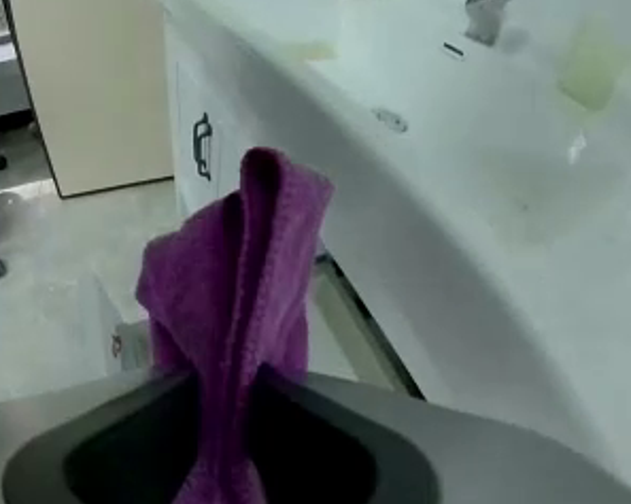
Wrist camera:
Input: How far do you reckon the purple cloth at (x=236, y=320) is from the surface at (x=213, y=413) (centimetres)? Roughly is fine. Leave out the unit.
Output: 3
Input: Can you tell how far the surface at (x=179, y=328) is from the camera (centimetres)? Roughly is fine. Leave out the unit.
Output: 10
Input: Which one is more distant from the lens: the surface at (x=137, y=398) or the surface at (x=260, y=243)?
Output: surface at (x=260, y=243)
Input: I'm trying to figure out if the surface at (x=213, y=413) or the surface at (x=79, y=217) is closer to the camera. Which?
Output: surface at (x=213, y=413)
Input: Estimate how far from the lens the purple cloth at (x=236, y=320) is. (Unit: centimetres) Roughly is fine. Leave out the unit.
Output: 10
Input: Which one is more distant from the lens: the surface at (x=258, y=52) or the surface at (x=226, y=160)?
Output: surface at (x=226, y=160)
